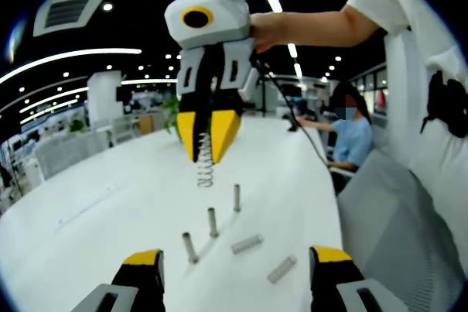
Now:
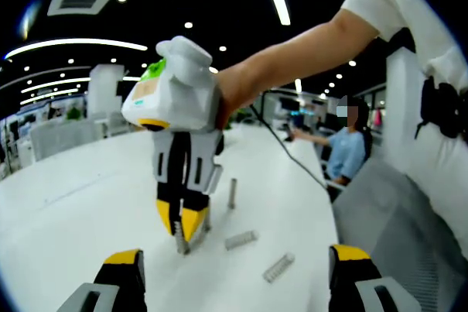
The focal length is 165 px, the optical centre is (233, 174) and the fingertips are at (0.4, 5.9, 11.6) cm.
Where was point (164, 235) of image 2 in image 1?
[176, 245]
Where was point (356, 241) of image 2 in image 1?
[360, 239]
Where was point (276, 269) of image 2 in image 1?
[280, 270]
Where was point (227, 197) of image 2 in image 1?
[232, 203]
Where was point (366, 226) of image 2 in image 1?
[368, 224]
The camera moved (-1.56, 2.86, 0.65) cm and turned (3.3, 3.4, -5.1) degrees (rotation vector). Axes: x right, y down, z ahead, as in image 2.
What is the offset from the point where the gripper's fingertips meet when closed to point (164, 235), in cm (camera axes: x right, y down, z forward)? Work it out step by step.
In image 1: (176, 245)
Lens distortion: too large to triangulate
Estimated depth ~ 22.3 cm
Right of the camera ~ -10.6 cm
Down from the camera ~ 9.4 cm
From the fingertips = (right, down, depth) - fingertips = (-10.6, 9.4, 22.3) - (0.4, 5.9, 11.6) = (-11.0, 3.5, 10.7) cm
Between the fingers? no
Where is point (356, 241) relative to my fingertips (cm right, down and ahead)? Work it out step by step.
In image 1: (360, 239)
Lens distortion: too large to triangulate
Estimated depth ~ 21.4 cm
Right of the camera ~ 22.1 cm
Down from the camera ~ 12.1 cm
From the fingertips = (right, down, depth) - fingertips = (22.1, 12.1, 21.4) - (0.4, 5.9, 11.6) = (21.7, 6.2, 9.8) cm
Between the fingers? no
